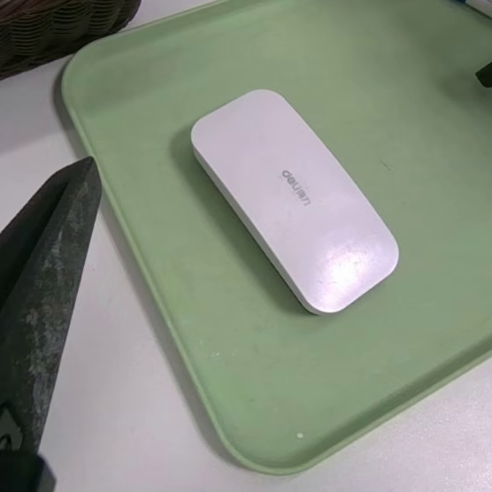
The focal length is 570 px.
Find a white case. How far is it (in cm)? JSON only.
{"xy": [292, 194], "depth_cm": 30.1}
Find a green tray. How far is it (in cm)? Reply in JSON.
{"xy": [343, 36], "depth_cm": 38.4}
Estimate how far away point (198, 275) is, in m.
0.31
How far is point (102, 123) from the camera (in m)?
0.34
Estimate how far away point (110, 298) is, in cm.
30.3
